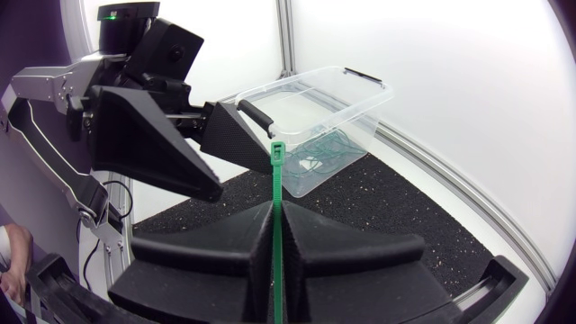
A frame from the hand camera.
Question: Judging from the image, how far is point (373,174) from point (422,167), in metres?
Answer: about 0.153 metres

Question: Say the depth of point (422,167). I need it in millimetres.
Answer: about 430 millimetres

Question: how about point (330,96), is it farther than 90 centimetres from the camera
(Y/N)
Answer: N

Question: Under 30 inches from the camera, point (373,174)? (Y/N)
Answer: Y

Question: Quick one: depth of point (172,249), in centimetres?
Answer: about 3.7 centimetres

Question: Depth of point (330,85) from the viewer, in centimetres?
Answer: about 49.8 centimetres

